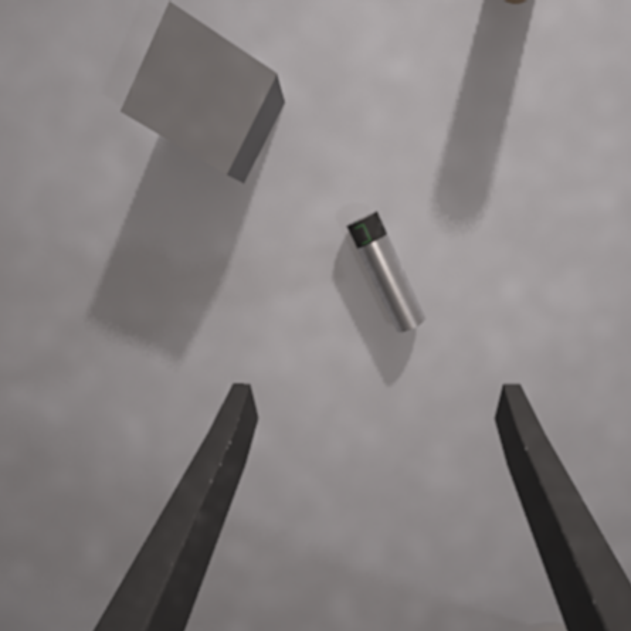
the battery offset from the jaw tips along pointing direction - 98 mm.
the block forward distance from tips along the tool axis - 94 mm.
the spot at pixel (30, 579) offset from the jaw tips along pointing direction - 14 mm.
